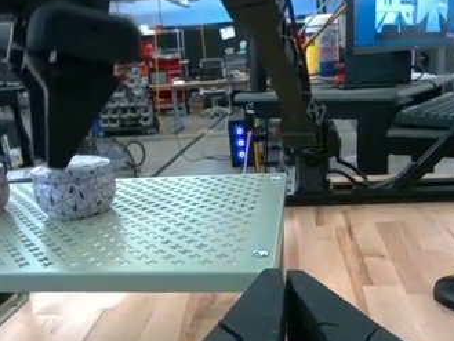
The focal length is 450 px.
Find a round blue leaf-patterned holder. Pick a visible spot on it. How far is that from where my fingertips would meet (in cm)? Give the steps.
Where the fingertips would meet: at (285, 286), depth ≈ 11.0 cm
Round blue leaf-patterned holder: at (76, 189), depth ≈ 36.9 cm
Ahead = object depth - fingertip depth = 36.9 - 11.0 = 25.9 cm
Right of the fingertips ≈ -14.9 cm
Down from the fingertips ≈ -3.5 cm
Distance = √(ahead² + right² + down²) = √(25.9² + (-14.9)² + (-3.5)²) = 30.1 cm
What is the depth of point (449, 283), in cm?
48.7
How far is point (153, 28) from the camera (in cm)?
393.4
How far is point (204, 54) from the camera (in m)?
4.007
